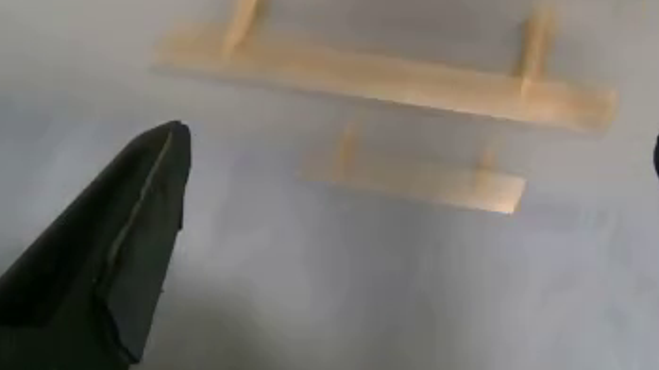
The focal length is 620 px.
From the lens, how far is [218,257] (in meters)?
0.61

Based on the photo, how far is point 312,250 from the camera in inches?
23.35

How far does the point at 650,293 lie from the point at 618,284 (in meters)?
0.03

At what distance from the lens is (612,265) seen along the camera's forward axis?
53.7cm

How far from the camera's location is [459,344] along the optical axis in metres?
0.57

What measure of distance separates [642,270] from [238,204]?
378mm

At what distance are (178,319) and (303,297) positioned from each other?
0.13 m

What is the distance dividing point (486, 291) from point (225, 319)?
0.25 meters

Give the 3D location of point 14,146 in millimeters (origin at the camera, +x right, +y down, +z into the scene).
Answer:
(-316, -40, 644)

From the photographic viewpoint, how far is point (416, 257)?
0.57 metres

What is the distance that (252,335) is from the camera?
61.4 cm

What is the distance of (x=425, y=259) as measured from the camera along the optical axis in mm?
572

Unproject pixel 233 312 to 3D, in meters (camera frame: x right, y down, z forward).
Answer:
(-0.093, 0.124, 0.618)

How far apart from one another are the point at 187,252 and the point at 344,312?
6.54 inches

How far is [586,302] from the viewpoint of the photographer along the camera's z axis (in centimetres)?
54.4

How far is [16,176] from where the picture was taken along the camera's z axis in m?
0.64

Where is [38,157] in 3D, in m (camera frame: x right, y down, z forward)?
(-0.289, -0.028, 0.638)

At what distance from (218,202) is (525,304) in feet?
1.00
